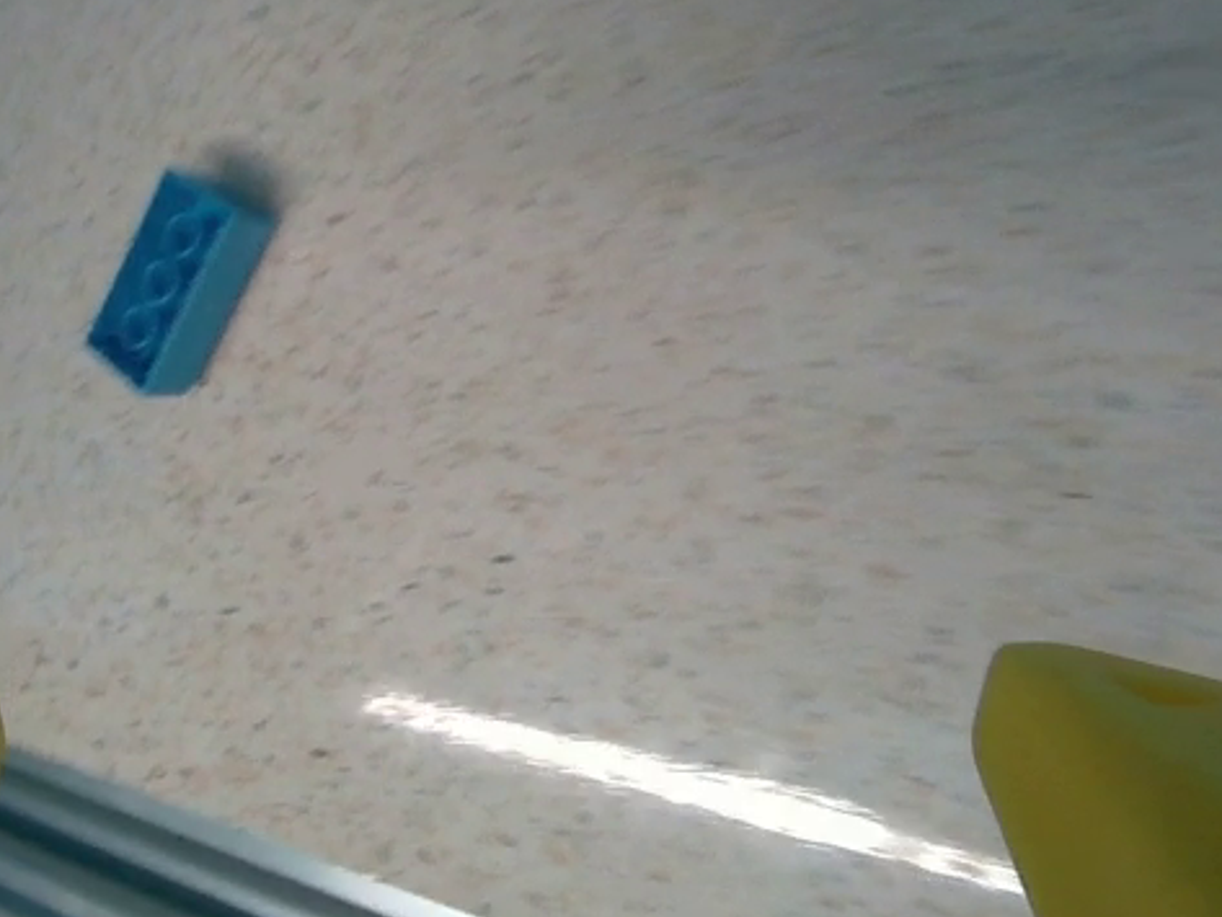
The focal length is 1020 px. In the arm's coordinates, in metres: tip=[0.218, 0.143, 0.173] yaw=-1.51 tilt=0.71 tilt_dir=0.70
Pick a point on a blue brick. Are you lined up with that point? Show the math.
Blue brick: pixel (197, 246)
Going straight down, the gripper lands at: (799, 520)
Offset right in the image ≈ -0.166 m
Offset up in the image ≈ 0.075 m
Image right, in the arm's axes = (cos(yaw), sin(yaw)) = (cos(-1.51), sin(-1.51)) = (0.061, -0.998)
Image up, in the arm's axes = (-sin(yaw), cos(yaw)) = (0.998, 0.061)
Move = offset right * image right + offset up * image up = -0.166 * (0.061, -0.998) + 0.075 * (0.998, 0.061) = (0.065, 0.170) m
New position = tip + move = (0.218, 0.143) + (0.065, 0.170) = (0.283, 0.313) m
Distance to move = sqrt(0.065^2 + 0.170^2) = 0.182 m
Lined up (within 0.02 m)? 0.182 >= 0.02, so no
